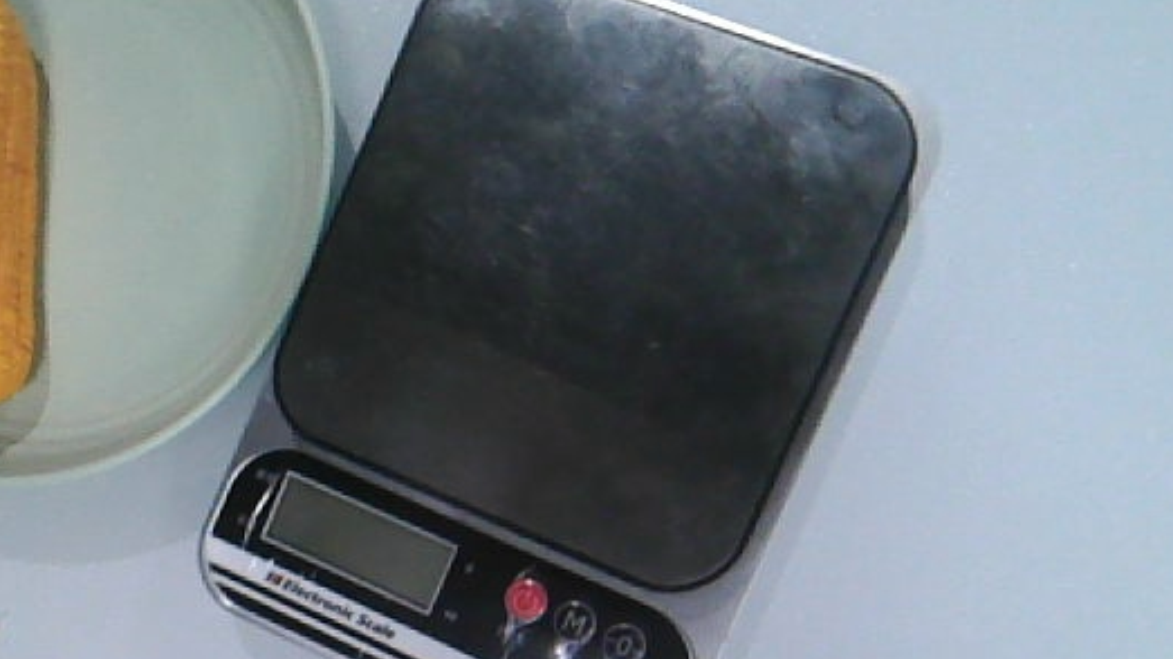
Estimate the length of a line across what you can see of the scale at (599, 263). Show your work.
Physical size ≈ 13.8 cm
Edge pixels: (315, 260), (795, 460)
Size in pixels = √((795 - 315)² + (460 - 260)²) = 520 px
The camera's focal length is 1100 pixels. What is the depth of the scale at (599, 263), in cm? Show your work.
Distance = focal length × physical size / size in pixels = 1100 × 13.8 / 520 = 29.2 cm
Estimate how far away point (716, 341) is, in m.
0.284
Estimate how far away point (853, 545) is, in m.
0.313
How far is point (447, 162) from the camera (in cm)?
29.8
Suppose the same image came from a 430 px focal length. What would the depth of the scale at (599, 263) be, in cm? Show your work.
Distance = focal length × physical size / size in pixels = 430 × 13.8 / 520 = 11.4 cm
